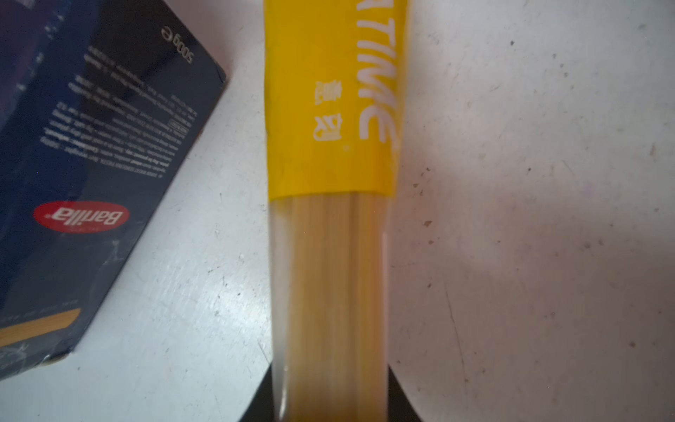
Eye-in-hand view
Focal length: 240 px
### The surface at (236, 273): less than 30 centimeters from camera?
Yes.

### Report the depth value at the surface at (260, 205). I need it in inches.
5 inches, roughly.

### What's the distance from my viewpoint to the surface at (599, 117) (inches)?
About 5 inches.

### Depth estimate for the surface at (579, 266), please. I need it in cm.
It's 12 centimeters away.

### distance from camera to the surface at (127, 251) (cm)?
Roughly 14 centimeters.

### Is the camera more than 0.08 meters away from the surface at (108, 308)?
Yes.

